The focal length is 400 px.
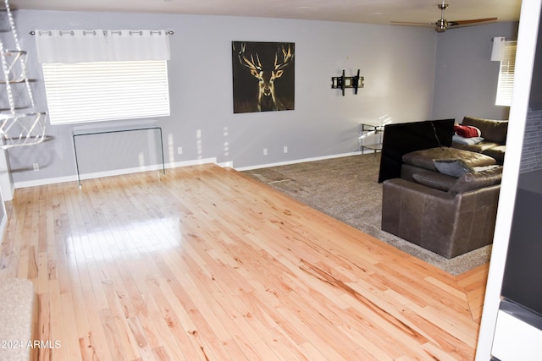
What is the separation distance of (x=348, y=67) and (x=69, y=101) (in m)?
4.71

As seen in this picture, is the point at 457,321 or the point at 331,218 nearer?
the point at 457,321

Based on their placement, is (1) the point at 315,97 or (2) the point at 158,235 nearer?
(2) the point at 158,235

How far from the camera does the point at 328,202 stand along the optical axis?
512cm

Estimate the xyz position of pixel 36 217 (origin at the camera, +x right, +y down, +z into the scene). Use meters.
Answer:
(-2.42, 0.38, 4.17)

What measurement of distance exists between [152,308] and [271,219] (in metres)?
1.69

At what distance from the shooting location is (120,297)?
2650 millimetres

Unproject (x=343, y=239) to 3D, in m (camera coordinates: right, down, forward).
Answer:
(0.62, 0.51, 3.46)

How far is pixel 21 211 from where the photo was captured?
4.35 metres

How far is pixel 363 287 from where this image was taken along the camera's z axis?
2.72 m

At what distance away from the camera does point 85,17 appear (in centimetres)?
529

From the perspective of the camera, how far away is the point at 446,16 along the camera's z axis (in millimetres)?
6227

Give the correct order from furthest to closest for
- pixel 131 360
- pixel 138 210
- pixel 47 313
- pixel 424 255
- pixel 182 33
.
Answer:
1. pixel 182 33
2. pixel 138 210
3. pixel 424 255
4. pixel 47 313
5. pixel 131 360

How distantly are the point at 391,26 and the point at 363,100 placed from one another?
1.48 m

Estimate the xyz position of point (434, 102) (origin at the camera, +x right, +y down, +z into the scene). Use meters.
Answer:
(3.53, -1.68, 8.70)

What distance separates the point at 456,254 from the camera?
358 cm

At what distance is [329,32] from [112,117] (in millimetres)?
3924

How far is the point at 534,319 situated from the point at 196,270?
226 cm

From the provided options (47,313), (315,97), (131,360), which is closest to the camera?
(131,360)

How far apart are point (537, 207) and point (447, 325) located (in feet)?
4.77

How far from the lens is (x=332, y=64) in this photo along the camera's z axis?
7.24 metres

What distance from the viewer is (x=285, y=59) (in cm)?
673
